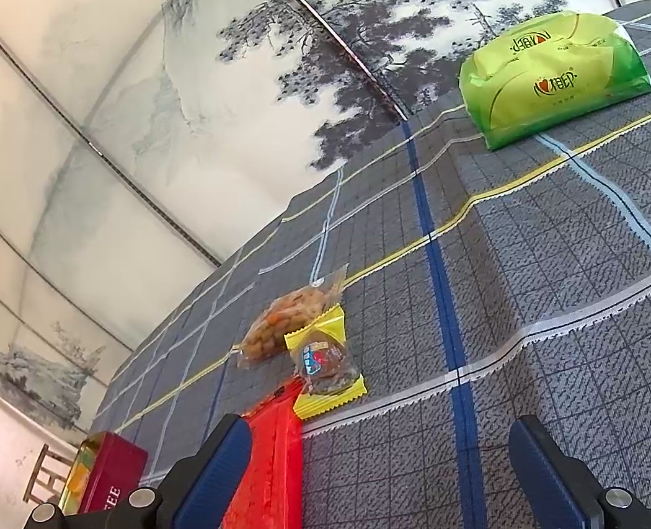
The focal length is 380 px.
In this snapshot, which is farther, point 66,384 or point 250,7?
point 66,384

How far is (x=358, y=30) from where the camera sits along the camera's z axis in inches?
20.71

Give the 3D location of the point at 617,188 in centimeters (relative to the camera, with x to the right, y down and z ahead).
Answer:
(13.9, -4.3, 14.4)

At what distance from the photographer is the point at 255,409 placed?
0.745ft

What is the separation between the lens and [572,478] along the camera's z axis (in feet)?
0.20

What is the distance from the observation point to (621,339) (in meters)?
0.10

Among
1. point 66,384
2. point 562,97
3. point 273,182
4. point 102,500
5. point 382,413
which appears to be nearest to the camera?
point 382,413

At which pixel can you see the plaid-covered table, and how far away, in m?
[624,329], 0.101 m

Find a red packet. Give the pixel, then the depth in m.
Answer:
(265,497), 0.154 m

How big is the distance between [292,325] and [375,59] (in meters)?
0.49

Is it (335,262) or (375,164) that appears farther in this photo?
(375,164)

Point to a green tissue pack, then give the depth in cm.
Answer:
(552, 75), 19.6 cm

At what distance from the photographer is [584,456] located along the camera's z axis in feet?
0.27

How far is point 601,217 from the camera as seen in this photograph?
0.464 ft

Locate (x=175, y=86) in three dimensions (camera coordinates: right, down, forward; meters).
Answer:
(-0.281, -0.329, 0.608)

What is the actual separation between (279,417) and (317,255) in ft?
0.60

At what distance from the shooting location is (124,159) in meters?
0.70

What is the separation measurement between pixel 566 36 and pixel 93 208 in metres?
0.92

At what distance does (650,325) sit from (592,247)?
0.05 meters

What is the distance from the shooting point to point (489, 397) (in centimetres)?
12.5

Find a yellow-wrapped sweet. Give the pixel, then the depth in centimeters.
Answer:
(327, 366), 18.8 centimeters
